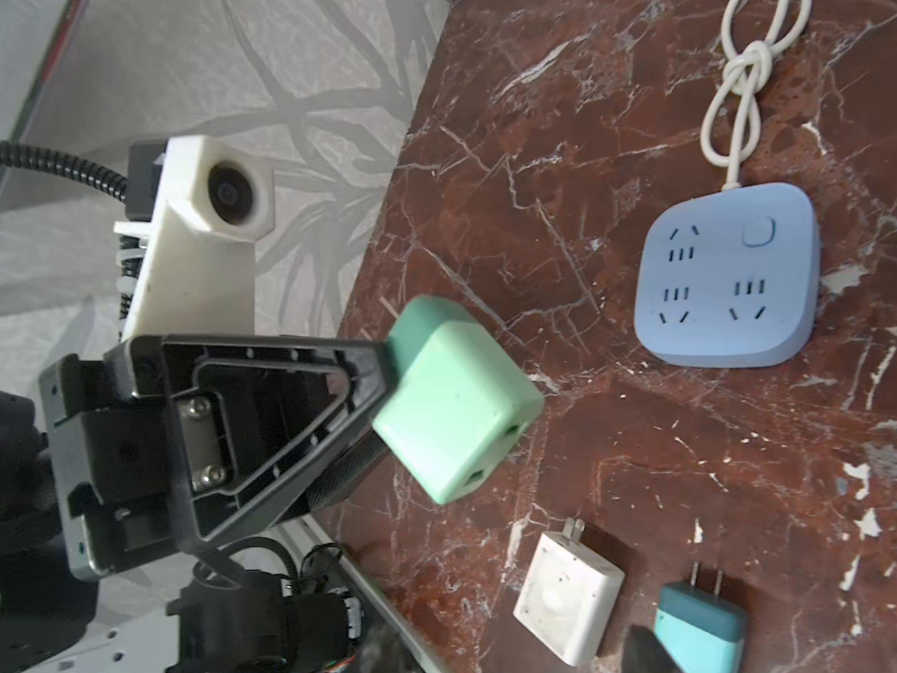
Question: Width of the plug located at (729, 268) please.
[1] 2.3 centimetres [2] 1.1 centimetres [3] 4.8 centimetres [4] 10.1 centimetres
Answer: 4

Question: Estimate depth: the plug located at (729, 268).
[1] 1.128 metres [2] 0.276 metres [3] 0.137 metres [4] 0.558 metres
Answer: 2

